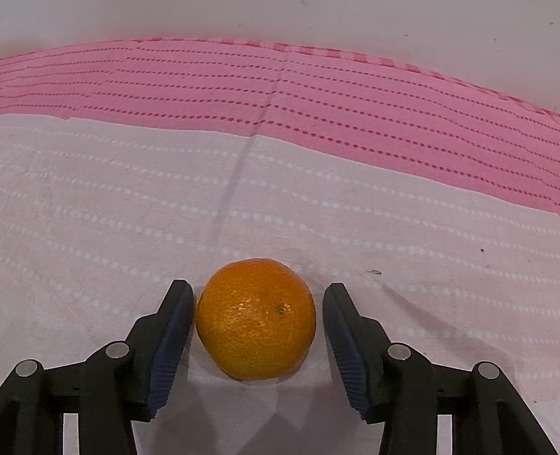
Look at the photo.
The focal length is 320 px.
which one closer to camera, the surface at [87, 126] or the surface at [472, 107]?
surface at [87, 126]
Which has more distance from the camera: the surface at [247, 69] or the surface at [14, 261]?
surface at [247, 69]
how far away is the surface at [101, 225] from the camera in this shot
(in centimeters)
14.0
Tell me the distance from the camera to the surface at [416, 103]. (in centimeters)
22.0
